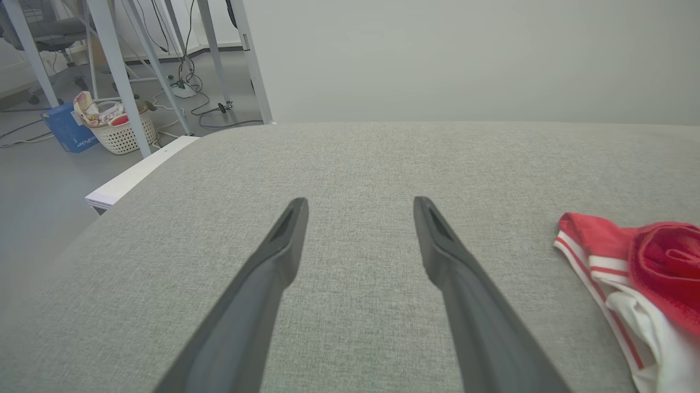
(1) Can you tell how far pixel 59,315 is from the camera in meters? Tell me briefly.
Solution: Around 0.192 m.
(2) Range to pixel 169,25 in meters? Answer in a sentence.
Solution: Pixel 169,25 sits about 2.077 m away.
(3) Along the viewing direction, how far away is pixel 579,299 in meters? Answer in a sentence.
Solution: The depth is 0.170 m.
